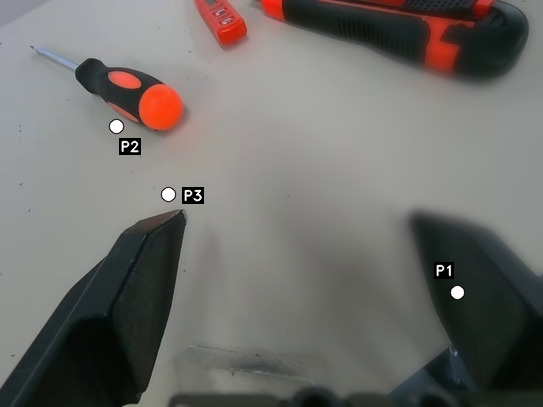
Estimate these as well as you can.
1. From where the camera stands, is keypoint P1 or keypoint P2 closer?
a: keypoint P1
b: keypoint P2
a: keypoint P1
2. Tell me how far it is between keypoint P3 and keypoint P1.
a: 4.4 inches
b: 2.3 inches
a: 4.4 inches
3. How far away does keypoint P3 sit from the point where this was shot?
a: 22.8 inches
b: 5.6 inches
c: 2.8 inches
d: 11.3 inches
b: 5.6 inches
